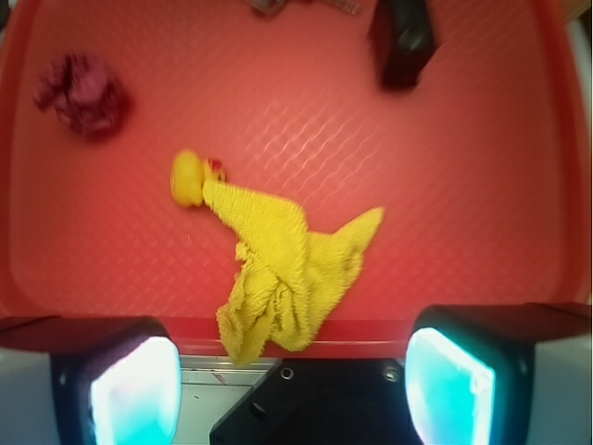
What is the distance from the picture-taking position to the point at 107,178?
7.68 inches

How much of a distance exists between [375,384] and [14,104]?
30.3 centimetres

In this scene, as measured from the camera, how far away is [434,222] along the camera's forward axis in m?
0.19

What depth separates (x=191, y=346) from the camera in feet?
0.59

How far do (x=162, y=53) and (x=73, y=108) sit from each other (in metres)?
0.07

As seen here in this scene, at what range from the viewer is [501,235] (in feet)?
0.62

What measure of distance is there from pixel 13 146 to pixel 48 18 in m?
0.10

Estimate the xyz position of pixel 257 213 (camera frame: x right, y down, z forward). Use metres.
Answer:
(-0.015, -0.008, 0.183)

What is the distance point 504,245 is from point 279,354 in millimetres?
159

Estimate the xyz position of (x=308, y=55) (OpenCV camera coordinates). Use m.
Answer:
(0.017, -0.112, 0.195)

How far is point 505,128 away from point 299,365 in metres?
0.20

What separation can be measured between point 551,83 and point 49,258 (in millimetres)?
362

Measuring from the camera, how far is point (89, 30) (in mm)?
198

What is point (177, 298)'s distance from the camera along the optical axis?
0.19 meters

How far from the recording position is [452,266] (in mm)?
190

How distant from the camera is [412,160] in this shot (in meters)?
0.19

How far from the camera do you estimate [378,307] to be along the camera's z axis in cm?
19.1

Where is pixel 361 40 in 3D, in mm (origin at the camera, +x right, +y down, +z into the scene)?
(53, -122, 194)
